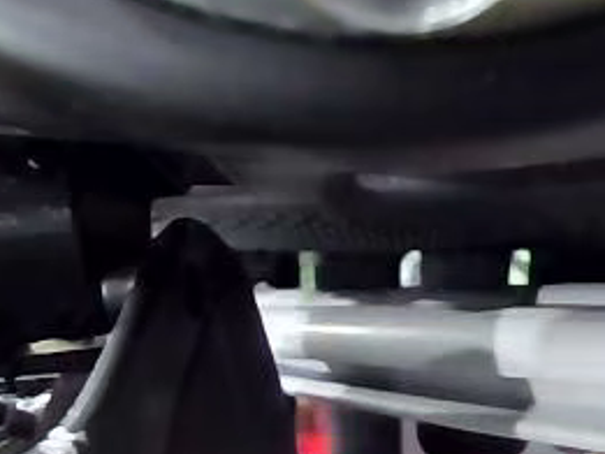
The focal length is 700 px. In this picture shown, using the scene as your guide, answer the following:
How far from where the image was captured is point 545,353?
82 millimetres

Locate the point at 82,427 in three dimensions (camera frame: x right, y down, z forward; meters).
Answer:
(-0.016, 0.015, 0.050)

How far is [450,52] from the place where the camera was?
5.1 centimetres

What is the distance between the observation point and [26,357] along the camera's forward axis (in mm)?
62

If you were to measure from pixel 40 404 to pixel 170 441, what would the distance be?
0.01 meters

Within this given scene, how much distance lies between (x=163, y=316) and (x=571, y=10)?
38 millimetres

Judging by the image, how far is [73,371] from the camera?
0.198 feet

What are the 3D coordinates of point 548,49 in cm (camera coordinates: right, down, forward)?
(1.7, -1.2, 5.1)

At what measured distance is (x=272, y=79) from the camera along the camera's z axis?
51mm

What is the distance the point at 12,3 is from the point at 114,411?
0.093 feet

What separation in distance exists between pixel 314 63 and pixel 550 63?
0.02m

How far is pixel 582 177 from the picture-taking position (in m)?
0.06

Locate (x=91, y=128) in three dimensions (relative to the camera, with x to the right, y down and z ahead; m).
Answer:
(-0.015, -0.007, 0.055)

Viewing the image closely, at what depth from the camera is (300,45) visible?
0.168ft

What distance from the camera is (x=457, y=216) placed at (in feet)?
0.24

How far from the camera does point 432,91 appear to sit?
5.2 centimetres
